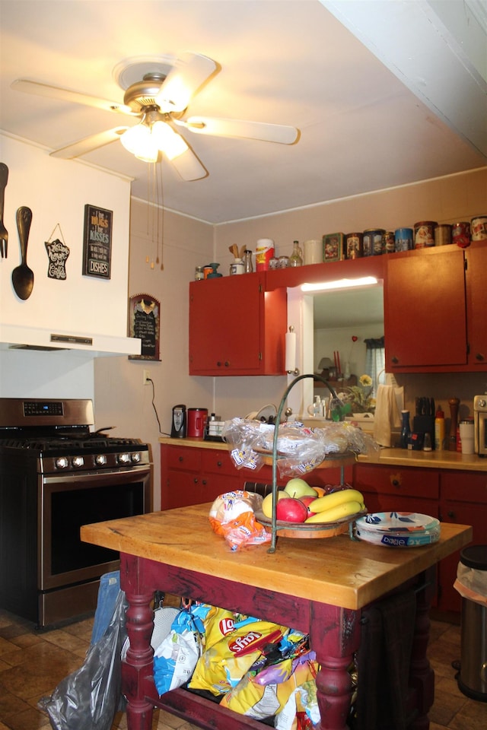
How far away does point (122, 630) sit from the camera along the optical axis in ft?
6.45

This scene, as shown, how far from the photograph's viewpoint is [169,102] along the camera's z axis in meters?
2.29

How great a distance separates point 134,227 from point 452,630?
319 cm

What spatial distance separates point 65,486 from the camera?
9.70 feet

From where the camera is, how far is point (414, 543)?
1511 mm

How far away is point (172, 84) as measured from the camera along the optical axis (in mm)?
1980

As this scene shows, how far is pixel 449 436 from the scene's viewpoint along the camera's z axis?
3.46m

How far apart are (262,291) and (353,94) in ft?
5.47

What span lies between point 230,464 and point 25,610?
4.86 feet

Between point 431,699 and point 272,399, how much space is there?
263cm

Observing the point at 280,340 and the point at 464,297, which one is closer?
the point at 464,297

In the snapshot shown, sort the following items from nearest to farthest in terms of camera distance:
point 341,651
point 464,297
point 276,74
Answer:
point 341,651, point 276,74, point 464,297

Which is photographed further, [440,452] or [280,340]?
[280,340]

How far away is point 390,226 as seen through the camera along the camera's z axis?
3799mm

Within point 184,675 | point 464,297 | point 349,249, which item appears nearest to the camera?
point 184,675

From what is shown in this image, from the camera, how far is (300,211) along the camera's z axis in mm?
4242

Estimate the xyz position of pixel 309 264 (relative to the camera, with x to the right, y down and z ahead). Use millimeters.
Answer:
(457, -700, 3996)

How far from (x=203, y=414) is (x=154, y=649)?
2.58 metres

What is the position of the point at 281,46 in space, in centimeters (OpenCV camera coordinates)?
(15, -125, 226)

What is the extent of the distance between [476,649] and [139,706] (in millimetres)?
1343

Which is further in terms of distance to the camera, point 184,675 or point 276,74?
point 276,74

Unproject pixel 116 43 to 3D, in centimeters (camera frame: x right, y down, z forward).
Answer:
(-49, -126, 225)

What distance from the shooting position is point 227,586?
148 centimetres
